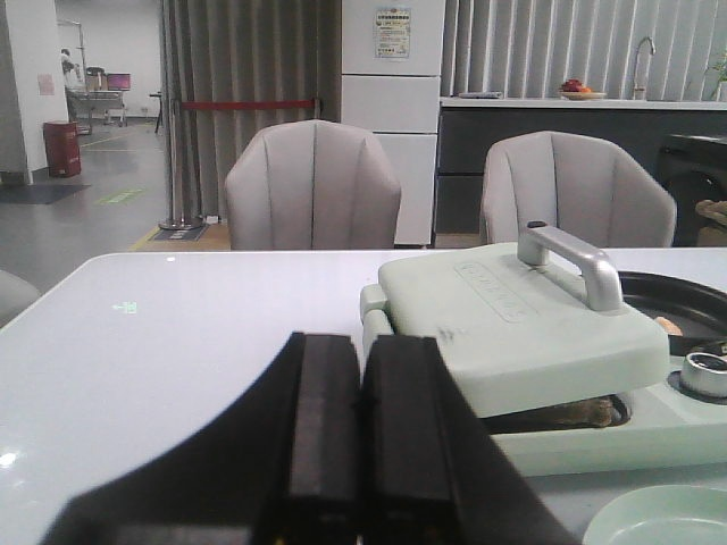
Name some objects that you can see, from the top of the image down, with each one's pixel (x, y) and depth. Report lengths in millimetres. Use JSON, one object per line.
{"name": "beige chair", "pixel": [308, 184], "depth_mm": 1628}
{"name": "beige chair", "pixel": [591, 189], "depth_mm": 1420}
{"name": "beige chair", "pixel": [16, 294], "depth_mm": 707}
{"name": "black round pan", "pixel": [700, 311], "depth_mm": 569}
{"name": "pale green electric grill", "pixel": [541, 320], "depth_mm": 402}
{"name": "pale green plate", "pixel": [669, 514], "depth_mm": 360}

